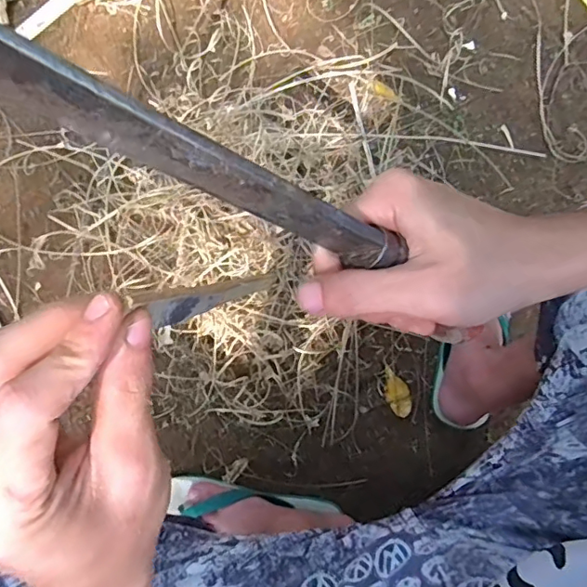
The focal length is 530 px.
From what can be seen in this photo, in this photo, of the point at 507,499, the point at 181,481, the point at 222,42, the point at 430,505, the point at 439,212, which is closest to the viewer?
the point at 439,212

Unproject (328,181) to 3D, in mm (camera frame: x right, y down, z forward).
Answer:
(53, -168, 779)

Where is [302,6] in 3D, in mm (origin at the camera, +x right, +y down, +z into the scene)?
(15, -477, 857)

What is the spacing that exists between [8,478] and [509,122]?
0.861m

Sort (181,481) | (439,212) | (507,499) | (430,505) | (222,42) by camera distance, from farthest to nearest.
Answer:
(222,42)
(181,481)
(430,505)
(507,499)
(439,212)

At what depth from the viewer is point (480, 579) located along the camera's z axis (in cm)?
42.8

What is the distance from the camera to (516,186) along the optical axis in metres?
0.827

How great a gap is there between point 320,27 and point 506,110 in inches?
13.13

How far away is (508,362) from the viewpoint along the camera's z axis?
616 millimetres

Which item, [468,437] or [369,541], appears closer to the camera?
[369,541]

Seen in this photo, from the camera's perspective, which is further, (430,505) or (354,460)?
(354,460)

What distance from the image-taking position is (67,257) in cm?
81.3

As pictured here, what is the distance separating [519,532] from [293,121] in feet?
1.995

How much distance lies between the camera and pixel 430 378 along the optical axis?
0.768 meters

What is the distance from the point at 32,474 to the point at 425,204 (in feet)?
0.604

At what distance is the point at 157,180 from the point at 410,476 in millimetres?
570

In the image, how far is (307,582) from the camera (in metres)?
0.472

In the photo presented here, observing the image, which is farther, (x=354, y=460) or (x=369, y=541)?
(x=354, y=460)

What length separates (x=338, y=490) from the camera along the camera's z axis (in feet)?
2.468

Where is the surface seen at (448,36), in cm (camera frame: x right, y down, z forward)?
(25.7, -42.6, 84.9)

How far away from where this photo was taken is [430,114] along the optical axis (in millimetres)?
817

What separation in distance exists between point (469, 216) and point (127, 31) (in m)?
0.788

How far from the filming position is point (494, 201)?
0.826 m
